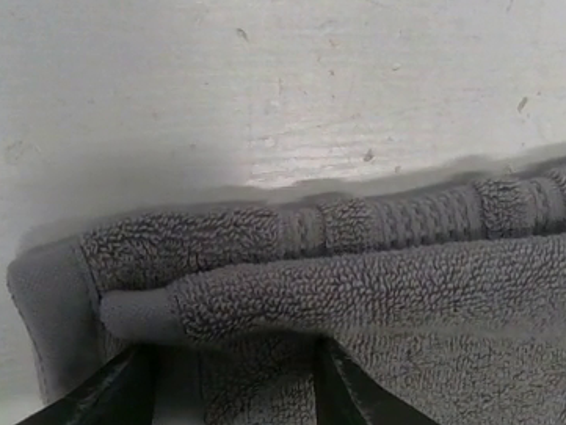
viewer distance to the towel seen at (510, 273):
16.3 cm
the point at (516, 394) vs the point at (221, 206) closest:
the point at (221, 206)
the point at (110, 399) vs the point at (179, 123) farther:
the point at (179, 123)
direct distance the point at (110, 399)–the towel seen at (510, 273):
11.0 cm
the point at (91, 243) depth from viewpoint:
13.7 cm
